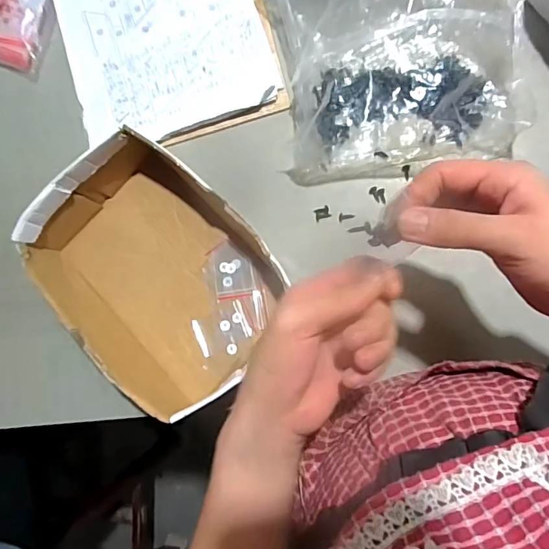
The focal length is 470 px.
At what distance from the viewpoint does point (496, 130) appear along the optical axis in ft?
1.420

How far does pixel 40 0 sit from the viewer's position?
517 millimetres

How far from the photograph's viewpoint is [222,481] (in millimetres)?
318

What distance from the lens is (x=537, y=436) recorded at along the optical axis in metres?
0.233

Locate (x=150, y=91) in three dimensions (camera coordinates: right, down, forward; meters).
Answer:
(-0.128, -0.197, 0.501)

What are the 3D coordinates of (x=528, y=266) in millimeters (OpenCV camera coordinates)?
(138, -5, 241)

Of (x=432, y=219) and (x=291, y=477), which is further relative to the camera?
(x=291, y=477)

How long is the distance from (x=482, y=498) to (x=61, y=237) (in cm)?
44.0

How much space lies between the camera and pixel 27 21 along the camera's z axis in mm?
513

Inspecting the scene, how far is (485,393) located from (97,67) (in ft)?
1.625

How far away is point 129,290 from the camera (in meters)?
0.499

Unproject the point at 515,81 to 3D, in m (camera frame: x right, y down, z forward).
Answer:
(0.228, -0.181, 0.417)

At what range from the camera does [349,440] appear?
363 millimetres

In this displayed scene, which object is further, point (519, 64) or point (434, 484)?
point (519, 64)

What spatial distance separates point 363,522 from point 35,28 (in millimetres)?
569

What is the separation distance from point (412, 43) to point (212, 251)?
266mm

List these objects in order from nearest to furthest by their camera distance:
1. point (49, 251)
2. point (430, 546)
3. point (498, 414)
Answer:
point (430, 546) < point (498, 414) < point (49, 251)

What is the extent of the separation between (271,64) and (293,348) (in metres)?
0.328

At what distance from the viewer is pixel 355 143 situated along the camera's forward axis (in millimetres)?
460

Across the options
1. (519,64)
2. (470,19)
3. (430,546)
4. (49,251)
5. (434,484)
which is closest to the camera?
(430,546)

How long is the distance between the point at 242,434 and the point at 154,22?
0.439m

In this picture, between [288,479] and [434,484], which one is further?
[288,479]

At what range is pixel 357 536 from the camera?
0.788ft
